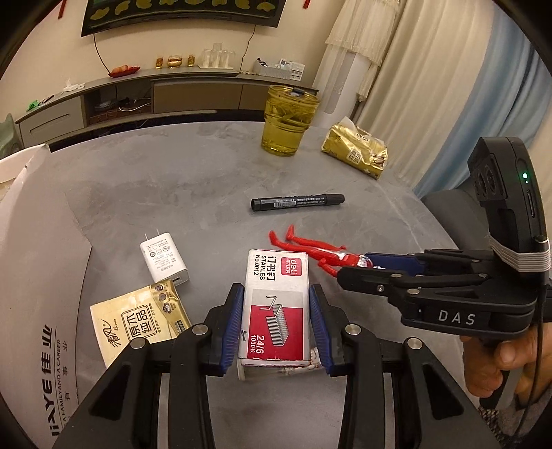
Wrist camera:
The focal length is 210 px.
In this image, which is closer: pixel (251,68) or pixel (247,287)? The nearer one is pixel (247,287).
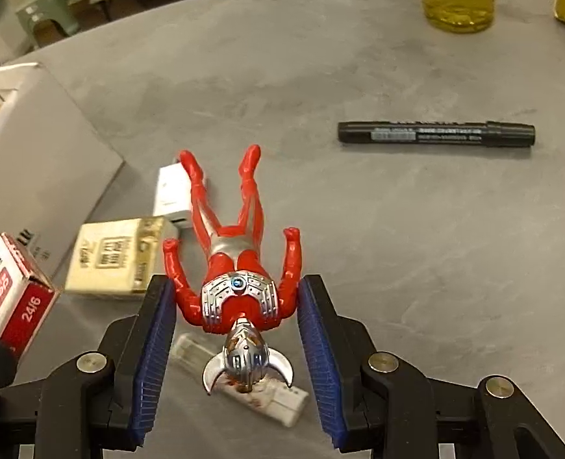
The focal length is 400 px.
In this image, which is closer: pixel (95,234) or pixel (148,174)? The nearer one is pixel (95,234).
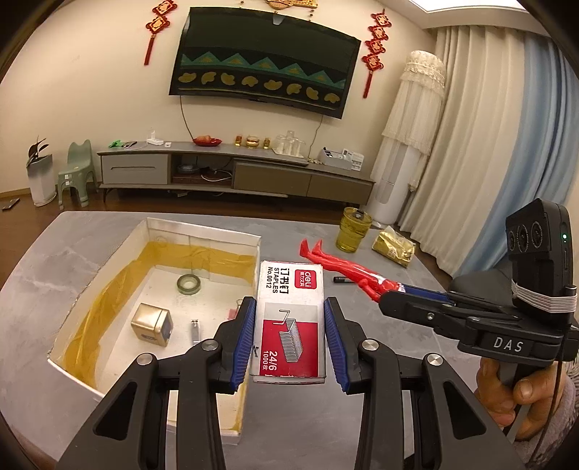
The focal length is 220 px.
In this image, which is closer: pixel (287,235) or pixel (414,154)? The nearer one is pixel (287,235).
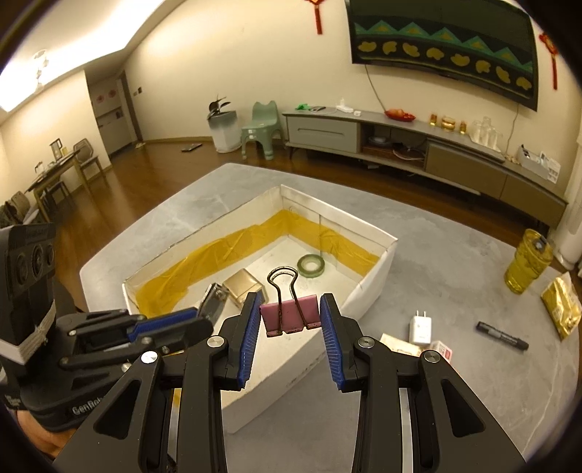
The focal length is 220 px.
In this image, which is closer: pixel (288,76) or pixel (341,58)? The nearer one is pixel (341,58).
